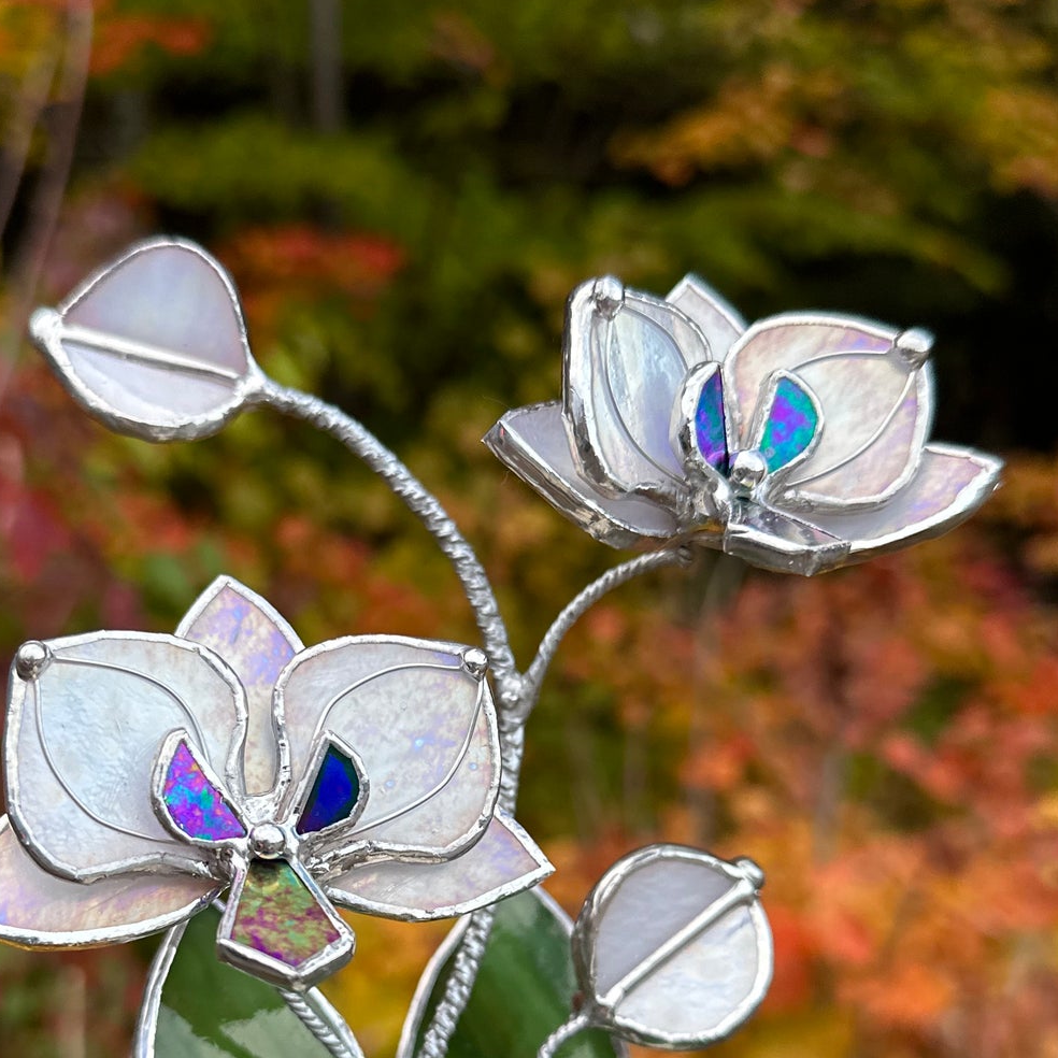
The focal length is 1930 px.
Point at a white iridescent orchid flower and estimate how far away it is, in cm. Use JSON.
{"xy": [242, 790], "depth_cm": 28.4}
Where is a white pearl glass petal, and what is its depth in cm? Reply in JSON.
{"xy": [59, 902], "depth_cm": 27.8}
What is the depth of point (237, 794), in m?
0.283
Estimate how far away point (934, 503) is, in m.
0.301
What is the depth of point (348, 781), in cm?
28.3
